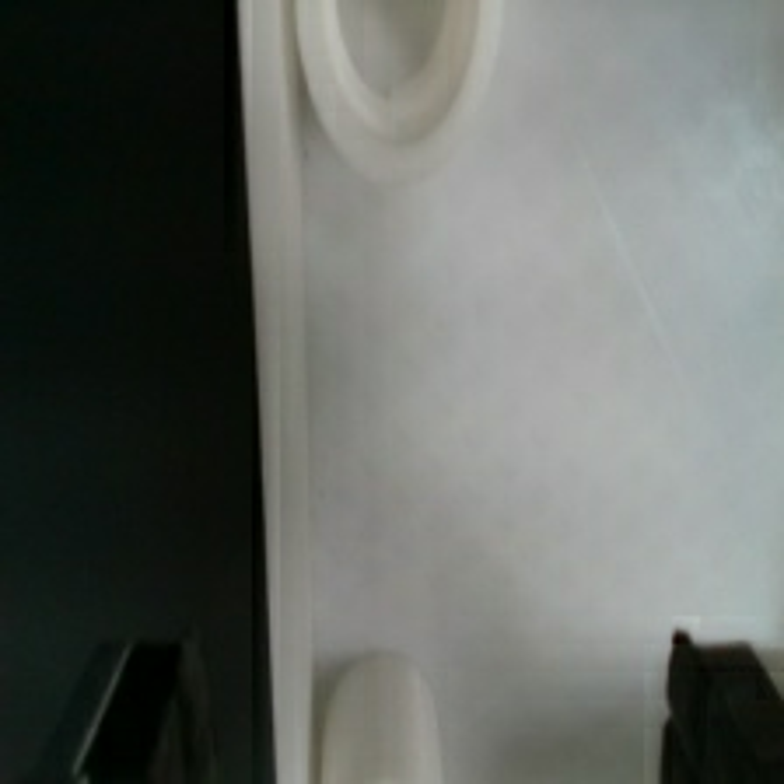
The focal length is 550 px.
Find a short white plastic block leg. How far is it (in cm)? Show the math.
Location: (383, 729)
Edges: (327, 719), (435, 719)
Span in pixels = 435 - 327 = 108 px
Real span: about 3.0 cm
Depth = focal length * real span / span in pixels = 550 * 3.0 / 108 = 15.3 cm
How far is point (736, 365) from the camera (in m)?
0.14
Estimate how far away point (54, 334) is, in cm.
12.9
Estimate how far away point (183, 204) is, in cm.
12.3
